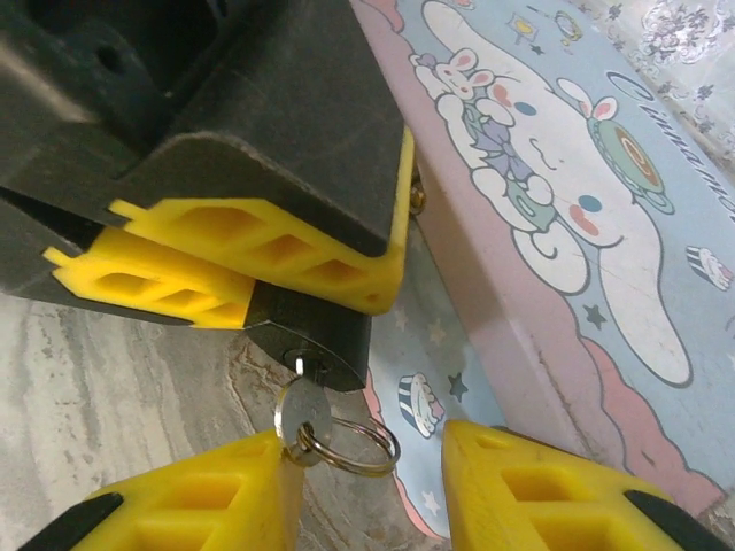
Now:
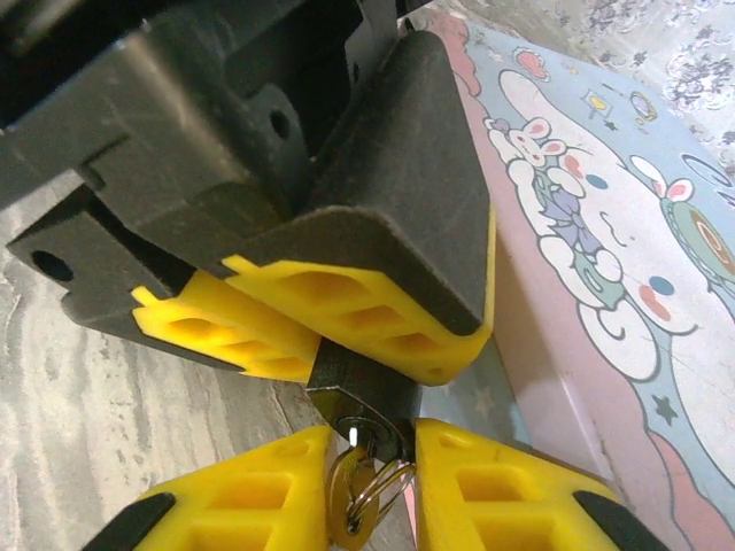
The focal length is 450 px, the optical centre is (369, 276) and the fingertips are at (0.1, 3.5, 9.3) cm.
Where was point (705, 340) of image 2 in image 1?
[630, 249]
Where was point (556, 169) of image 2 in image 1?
[485, 100]
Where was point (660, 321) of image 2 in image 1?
[589, 237]
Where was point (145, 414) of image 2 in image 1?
[93, 412]
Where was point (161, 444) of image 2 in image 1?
[112, 442]
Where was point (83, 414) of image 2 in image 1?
[26, 417]
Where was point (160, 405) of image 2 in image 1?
[109, 402]
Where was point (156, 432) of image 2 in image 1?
[106, 429]
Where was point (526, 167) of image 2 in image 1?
[455, 101]
